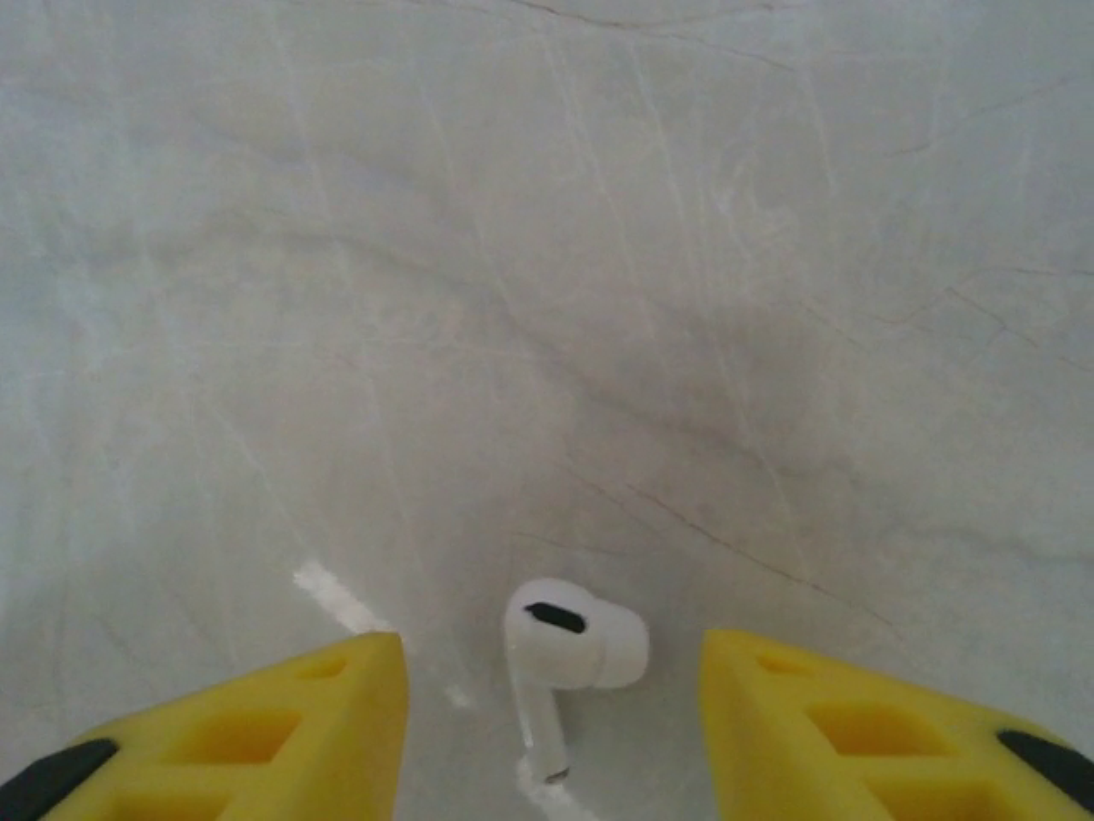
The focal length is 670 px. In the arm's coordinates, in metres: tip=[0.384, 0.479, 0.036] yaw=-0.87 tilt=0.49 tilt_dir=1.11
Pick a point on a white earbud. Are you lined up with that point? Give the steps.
White earbud: pixel (573, 642)
Going straight down, the gripper lands at: (562, 643)
Error right in the picture ≈ 0.001 m
Error up in the picture ≈ 0.000 m
Picture right, in the arm's axes = (cos(yaw), sin(yaw)) = (cos(-0.87), sin(-0.87)) = (0.645, -0.764)
Picture up, in the arm's axes = (-sin(yaw), cos(yaw)) = (0.764, 0.645)
Move = error right · picture right + error up · picture up = 0.001 · (0.645, -0.764) + 0.000 · (0.764, 0.645) = (0.001, -0.001) m
New position = tip + move = (0.384, 0.479) + (0.001, -0.001) = (0.385, 0.478) m
Length of the move = √(0.001² + (-0.001)²) = 0.001 m
Lined up (within 0.02 m)? 0.001 < 0.02, so yes
